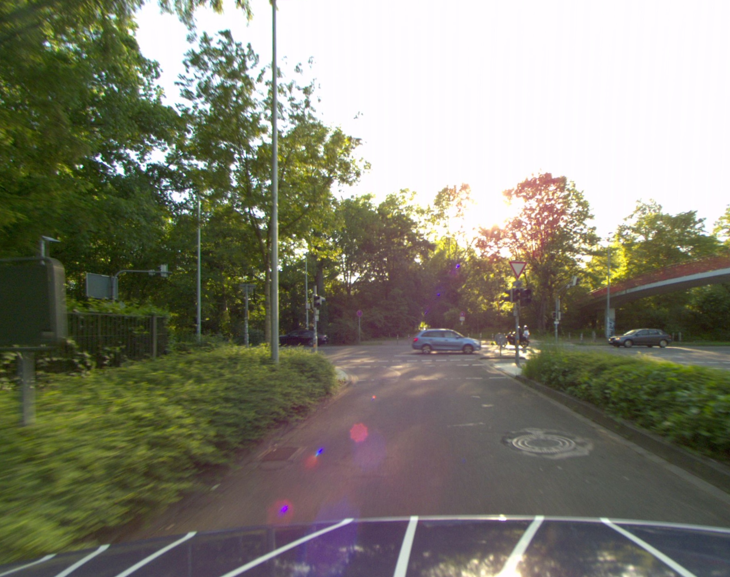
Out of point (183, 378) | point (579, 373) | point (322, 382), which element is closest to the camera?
point (183, 378)

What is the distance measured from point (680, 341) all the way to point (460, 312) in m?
24.3

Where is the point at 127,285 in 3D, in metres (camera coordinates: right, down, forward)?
(-23.40, -0.01, 41.19)

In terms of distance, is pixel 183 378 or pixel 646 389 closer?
pixel 646 389

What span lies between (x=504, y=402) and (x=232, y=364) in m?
5.68

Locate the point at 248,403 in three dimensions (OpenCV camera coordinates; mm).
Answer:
(-1628, 1669, 5446)

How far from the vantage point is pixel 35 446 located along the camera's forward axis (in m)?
3.14

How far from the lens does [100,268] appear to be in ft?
125

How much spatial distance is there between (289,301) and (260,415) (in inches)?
1573

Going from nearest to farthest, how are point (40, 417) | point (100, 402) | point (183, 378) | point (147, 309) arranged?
1. point (40, 417)
2. point (100, 402)
3. point (183, 378)
4. point (147, 309)

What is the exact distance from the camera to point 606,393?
5.38m

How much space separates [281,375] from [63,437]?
4.06 m

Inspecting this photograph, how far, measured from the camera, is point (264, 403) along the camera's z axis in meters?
5.65

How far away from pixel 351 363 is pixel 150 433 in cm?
1445

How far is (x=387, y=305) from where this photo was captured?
1960 inches

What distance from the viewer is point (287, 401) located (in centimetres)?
597

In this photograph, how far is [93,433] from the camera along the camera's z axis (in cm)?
365

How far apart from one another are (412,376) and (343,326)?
22.8 metres

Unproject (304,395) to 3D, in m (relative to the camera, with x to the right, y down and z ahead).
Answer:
(-1.07, 1.97, 6.82)

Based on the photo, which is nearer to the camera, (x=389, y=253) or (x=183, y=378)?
(x=183, y=378)

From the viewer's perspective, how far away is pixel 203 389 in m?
5.48

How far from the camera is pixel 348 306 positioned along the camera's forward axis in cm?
5050

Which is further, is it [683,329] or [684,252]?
[684,252]
